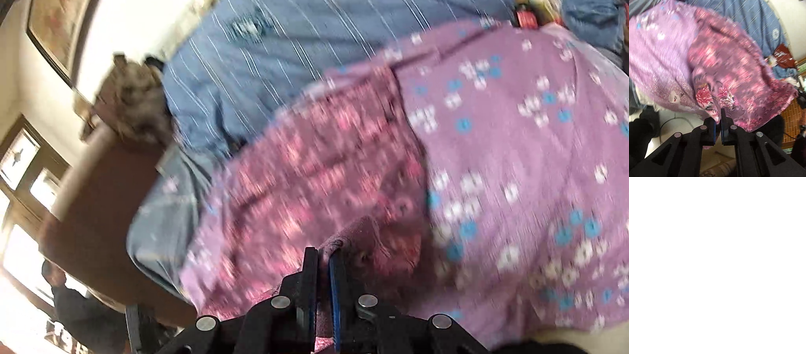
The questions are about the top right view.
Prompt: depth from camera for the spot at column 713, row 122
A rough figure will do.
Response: ~0.09 metres

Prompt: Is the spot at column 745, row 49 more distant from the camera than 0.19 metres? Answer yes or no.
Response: yes

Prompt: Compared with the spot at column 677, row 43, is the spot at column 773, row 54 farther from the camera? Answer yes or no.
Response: yes

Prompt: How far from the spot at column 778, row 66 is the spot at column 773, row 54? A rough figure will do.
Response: ~0.14 metres

